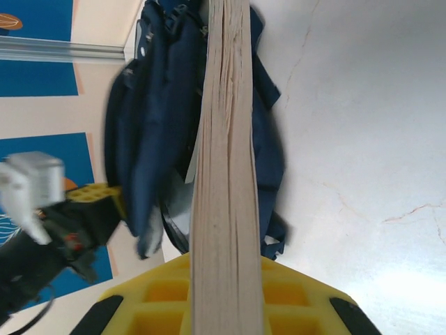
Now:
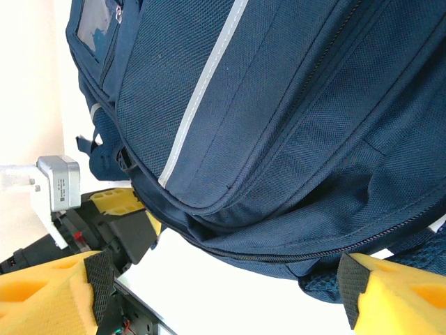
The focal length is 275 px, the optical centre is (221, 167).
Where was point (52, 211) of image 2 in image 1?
moved
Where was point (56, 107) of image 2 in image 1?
hidden
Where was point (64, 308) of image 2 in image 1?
on the gripper
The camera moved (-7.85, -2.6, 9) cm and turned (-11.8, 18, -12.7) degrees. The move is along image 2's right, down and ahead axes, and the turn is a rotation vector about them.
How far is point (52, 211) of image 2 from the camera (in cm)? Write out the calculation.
Match in image 1: it moved, so can't triangulate
Depth ≈ 23.0 cm
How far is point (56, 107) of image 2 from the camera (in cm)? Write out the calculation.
Match in image 1: hidden, so can't triangulate
Depth ≈ 60.9 cm
